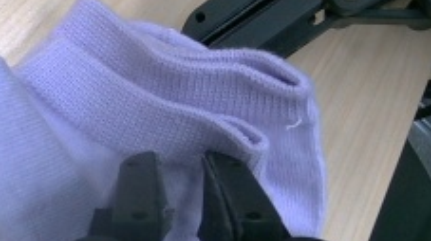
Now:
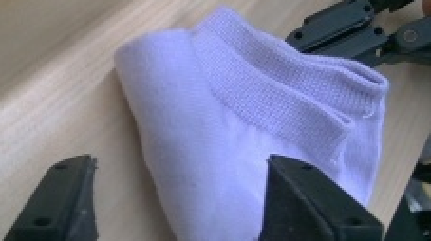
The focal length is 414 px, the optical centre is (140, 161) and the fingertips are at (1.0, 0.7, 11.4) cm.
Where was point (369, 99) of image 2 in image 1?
[291, 104]
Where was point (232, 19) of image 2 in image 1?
[97, 14]
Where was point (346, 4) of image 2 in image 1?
out of view
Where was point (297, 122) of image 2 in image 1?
[195, 145]
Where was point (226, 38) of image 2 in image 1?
[89, 44]
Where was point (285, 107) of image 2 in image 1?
[174, 130]
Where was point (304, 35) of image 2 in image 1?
[208, 14]
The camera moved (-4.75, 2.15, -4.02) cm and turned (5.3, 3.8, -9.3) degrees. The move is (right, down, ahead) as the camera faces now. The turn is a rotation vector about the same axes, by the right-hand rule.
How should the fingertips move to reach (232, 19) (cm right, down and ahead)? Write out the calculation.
Same point in image 1: (97, 14)
Lens distortion: small
Corrected for the turn = (97, 14) rotated by (-5.3, -3.8, 9.3) degrees = (92, 48)
Parallax in x = 92 − 232 = -140 px
Pixels from centre = 92 − 140 = -48 px
Depth = (focal length × move right − pixels from centre × move ahead) / parallax = (414 × (-4.75) − (-48) × (-4.02)) / (-140) = (-1966.5 − 192.96) / (-140) = -2159.46 / (-140) = 15.4 cm
Right of the camera = (x − centre x) × depth / focal length = (232 − 140) × 15.4 / 414 = 3.4 cm
Down from the camera = (y − centre y) × depth / focal length = (19 − 161) × 15.4 / 414 = -5.3 cm
Offset = (right, down, depth) − fingertips = (3.4, -5.3, 15.4) − (1.0, 0.7, 11.4) = (2.4, -6.0, 4.0) cm
Between the fingers? no
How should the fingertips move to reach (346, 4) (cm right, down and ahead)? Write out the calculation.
Same point in image 1: out of view, so can't triangulate
Depth by eye ≈ 16.1 cm
Right of the camera = (x − centre x) × depth / focal length = (346 − 140) × 16.1 / 414 = 8.0 cm
Down from the camera = (y − centre y) × depth / focal length = (4 − 161) × 16.1 / 414 = -6.1 cm
Offset = (right, down, depth) − fingertips = (8.0, -6.1, 16.1) − (1.0, 0.7, 11.4) = (7.0, -6.8, 4.7) cm
Between the fingers? no
